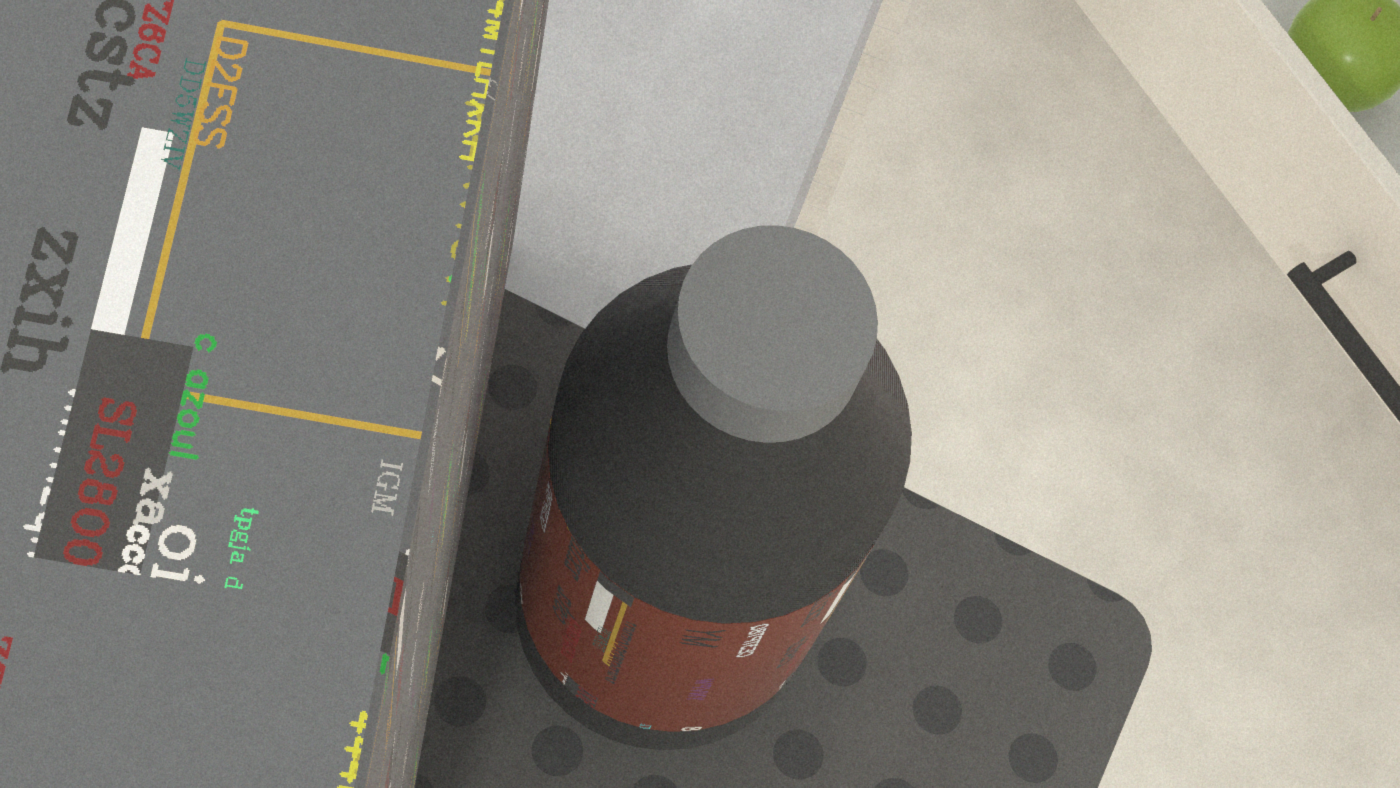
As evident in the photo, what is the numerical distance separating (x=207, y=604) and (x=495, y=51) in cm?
5.8

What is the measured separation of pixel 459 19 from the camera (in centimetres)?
22.5

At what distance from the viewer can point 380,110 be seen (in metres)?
0.220

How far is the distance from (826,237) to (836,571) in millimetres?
1088

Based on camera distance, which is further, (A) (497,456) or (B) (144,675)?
(A) (497,456)

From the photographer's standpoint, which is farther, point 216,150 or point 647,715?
point 647,715

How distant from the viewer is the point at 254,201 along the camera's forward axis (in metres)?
0.215

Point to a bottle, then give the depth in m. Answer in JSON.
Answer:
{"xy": [709, 488], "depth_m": 0.382}

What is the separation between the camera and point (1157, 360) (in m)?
1.477

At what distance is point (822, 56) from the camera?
1.811ft

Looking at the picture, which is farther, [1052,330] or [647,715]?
[1052,330]

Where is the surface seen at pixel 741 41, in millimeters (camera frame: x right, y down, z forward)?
(9, -79, 551)

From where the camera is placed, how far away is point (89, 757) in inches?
7.69

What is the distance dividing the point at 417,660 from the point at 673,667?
129mm

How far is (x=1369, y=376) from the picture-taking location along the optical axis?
49.08 inches

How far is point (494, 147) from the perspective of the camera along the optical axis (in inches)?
9.84

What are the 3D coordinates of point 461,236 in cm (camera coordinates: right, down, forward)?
(-2.1, -1.4, 21.7)

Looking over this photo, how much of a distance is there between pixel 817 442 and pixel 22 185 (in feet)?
0.607
